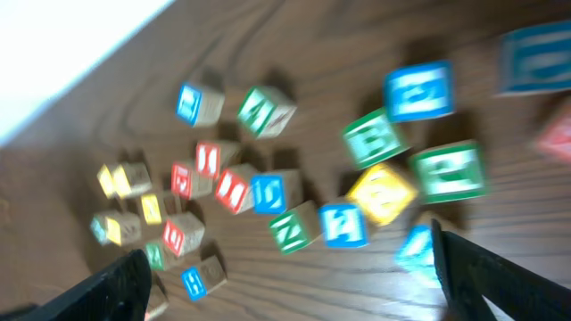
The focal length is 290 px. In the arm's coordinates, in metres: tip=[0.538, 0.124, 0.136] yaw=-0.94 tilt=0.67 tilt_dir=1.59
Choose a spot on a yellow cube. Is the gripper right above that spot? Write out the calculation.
Yellow cube: pixel (381, 193)
Going straight down, the gripper lands at: (375, 204)
Offset right in the picture ≈ 0.003 m
Offset up in the picture ≈ 0.008 m
Picture right, in the arm's axes = (cos(yaw), sin(yaw)) = (cos(-0.94), sin(-0.94)) = (0.590, -0.808)
Picture up, in the arm's axes = (-sin(yaw), cos(yaw)) = (0.808, 0.590)
Move = offset right · picture right + offset up · picture up = 0.003 · (0.590, -0.808) + 0.008 · (0.808, 0.590) = (0.008, 0.002) m
New position = tip + move = (0.538, 0.124) + (0.008, 0.002) = (0.546, 0.126) m
Distance to move = √(0.008² + 0.002²) = 0.008 m
Lined up (within 0.02 m)? 0.008 < 0.02, so yes
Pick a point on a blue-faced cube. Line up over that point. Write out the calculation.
Blue-faced cube: pixel (419, 84)
Going straight down, the gripper lands at: (375, 204)
Offset right in the picture ≈ 0.024 m
Offset up in the picture ≈ 0.074 m
Picture right, in the arm's axes = (cos(yaw), sin(yaw)) = (cos(-0.94), sin(-0.94)) = (0.590, -0.808)
Picture up, in the arm's axes = (-sin(yaw), cos(yaw)) = (0.808, 0.590)
Move = offset right · picture right + offset up · picture up = 0.024 · (0.590, -0.808) + 0.074 · (0.808, 0.590) = (0.074, 0.024) m
New position = tip + move = (0.538, 0.124) + (0.074, 0.024) = (0.612, 0.148) m
Distance to move = √(0.074² + 0.024²) = 0.078 m
Lined up before the move (within 0.02 m)? 0.078 ≥ 0.02, so no
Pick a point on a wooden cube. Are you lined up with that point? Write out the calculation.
Wooden cube: pixel (266, 111)
Going straight down, the gripper lands at: (375, 204)
Offset right in the picture ≈ -0.085 m
Offset up in the picture ≈ 0.063 m
Picture right, in the arm's axes = (cos(yaw), sin(yaw)) = (cos(-0.94), sin(-0.94)) = (0.590, -0.808)
Picture up, in the arm's axes = (-sin(yaw), cos(yaw)) = (0.808, 0.590)
Move = offset right · picture right + offset up · picture up = -0.085 · (0.590, -0.808) + 0.063 · (0.808, 0.590) = (0.001, 0.106) m
New position = tip + move = (0.538, 0.124) + (0.001, 0.106) = (0.539, 0.230) m
Distance to move = √(0.001² + 0.106²) = 0.106 m
Lined up (within 0.02 m)? 0.106 ≥ 0.02, so no
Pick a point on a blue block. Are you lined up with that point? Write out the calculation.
Blue block: pixel (343, 223)
Going straight down, the gripper lands at: (375, 204)
Offset right in the picture ≈ -0.022 m
Offset up in the picture ≈ -0.016 m
Picture right, in the arm's axes = (cos(yaw), sin(yaw)) = (cos(-0.94), sin(-0.94)) = (0.590, -0.808)
Picture up, in the arm's axes = (-sin(yaw), cos(yaw)) = (0.808, 0.590)
Move = offset right · picture right + offset up · picture up = -0.022 · (0.590, -0.808) + (-0.016) · (0.808, 0.590) = (-0.026, 0.008) m
New position = tip + move = (0.538, 0.124) + (-0.026, 0.008) = (0.512, 0.132) m
Distance to move = √((-0.026)² + 0.008²) = 0.027 m
Lined up (within 0.02 m)? 0.027 ≥ 0.02, so no
